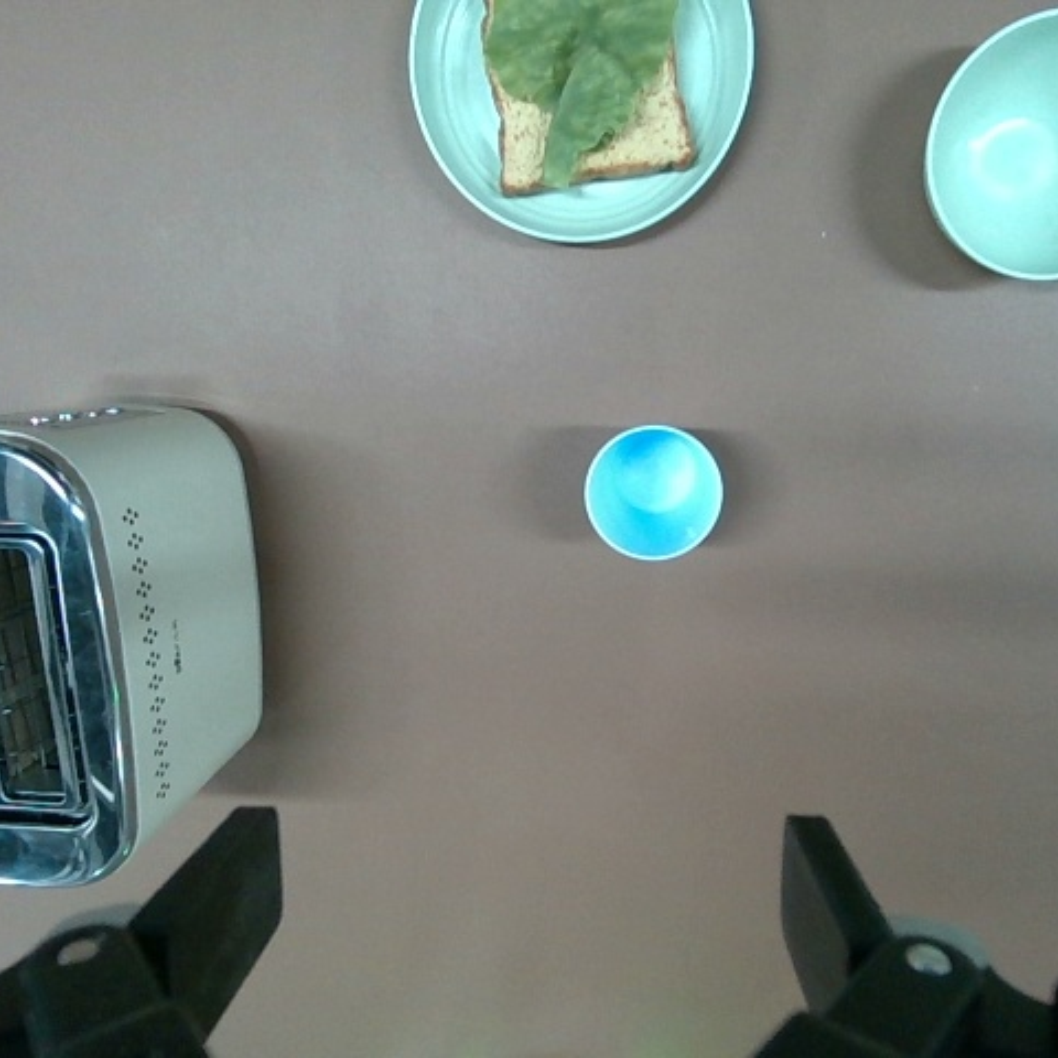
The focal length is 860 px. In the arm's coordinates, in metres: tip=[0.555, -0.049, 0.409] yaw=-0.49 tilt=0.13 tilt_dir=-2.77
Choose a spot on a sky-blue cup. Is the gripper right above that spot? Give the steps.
Sky-blue cup: at (655, 479)
Where the gripper would land: (621, 529)
Offset right in the image ≈ 0.021 m
Offset up in the image ≈ 0.025 m
Image right, in the arm's axes = (cos(yaw), sin(yaw)) = (cos(-0.49), sin(-0.49)) = (0.882, -0.471)
Image up, in the arm's axes = (-sin(yaw), cos(yaw)) = (0.471, 0.882)
Move = offset right * image right + offset up * image up = 0.021 * (0.882, -0.471) + 0.025 * (0.471, 0.882) = (0.030, 0.012) m
Goal = tip + move = (0.555, -0.049) + (0.030, 0.012) = (0.585, -0.037) m
Distance to move = sqrt(0.030^2 + 0.012^2) = 0.032 m
Lined up (within 0.02 m)? 0.032 >= 0.02, so no
